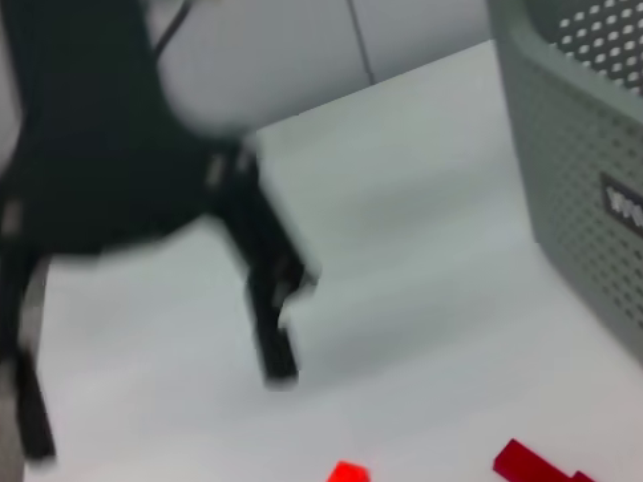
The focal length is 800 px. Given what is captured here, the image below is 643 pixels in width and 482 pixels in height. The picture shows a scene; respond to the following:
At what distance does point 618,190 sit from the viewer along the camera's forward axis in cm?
34.9

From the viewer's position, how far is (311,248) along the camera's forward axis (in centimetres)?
57.7

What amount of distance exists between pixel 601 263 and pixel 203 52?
1.539 ft

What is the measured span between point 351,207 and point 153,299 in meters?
0.16

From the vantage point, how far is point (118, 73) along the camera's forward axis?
1.060 ft

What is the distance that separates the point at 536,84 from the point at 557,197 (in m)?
0.07

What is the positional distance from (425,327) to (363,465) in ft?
0.33

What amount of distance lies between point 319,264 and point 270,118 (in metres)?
0.28

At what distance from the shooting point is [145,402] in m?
0.50

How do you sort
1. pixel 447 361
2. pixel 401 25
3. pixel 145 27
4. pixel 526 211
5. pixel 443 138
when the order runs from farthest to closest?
pixel 401 25, pixel 443 138, pixel 526 211, pixel 447 361, pixel 145 27

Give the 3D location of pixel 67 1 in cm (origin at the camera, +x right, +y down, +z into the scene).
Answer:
(-9.9, -9.3, 31.2)

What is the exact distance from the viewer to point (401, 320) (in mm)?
487

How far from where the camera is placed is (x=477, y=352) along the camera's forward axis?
44.9cm

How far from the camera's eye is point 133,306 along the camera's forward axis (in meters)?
0.58

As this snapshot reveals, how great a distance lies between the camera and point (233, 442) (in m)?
0.45

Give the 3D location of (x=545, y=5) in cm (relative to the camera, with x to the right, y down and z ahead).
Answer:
(12.8, -13.5, 46.5)

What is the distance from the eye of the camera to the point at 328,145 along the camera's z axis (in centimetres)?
69.7

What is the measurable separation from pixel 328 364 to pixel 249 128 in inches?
15.04

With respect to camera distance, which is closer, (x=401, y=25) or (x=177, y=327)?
(x=177, y=327)

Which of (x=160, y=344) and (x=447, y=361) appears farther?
(x=160, y=344)

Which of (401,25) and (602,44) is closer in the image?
(602,44)

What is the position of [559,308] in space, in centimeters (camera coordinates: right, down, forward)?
(13.4, 3.8, 45.7)

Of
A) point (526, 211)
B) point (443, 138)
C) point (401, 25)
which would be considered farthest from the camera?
point (401, 25)
